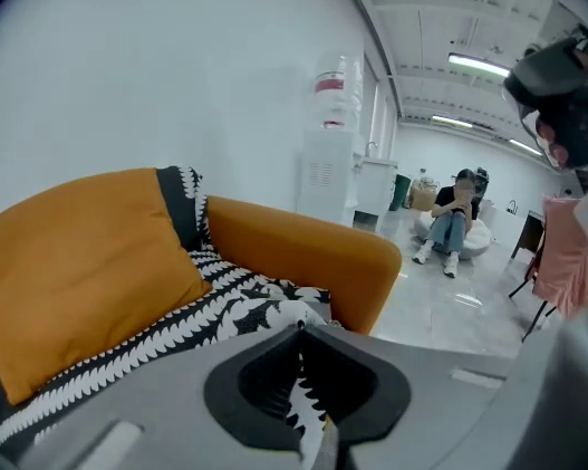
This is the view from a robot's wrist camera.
what is distance of the surface at (225, 351) to the camera
=> 7.1 centimetres.
Can you tell how far the surface at (170, 270) is from the camera?
=> 28.0 centimetres.
Which is the more distant of the surface at (362, 342) and the surface at (354, 285)?
=> The surface at (354, 285).
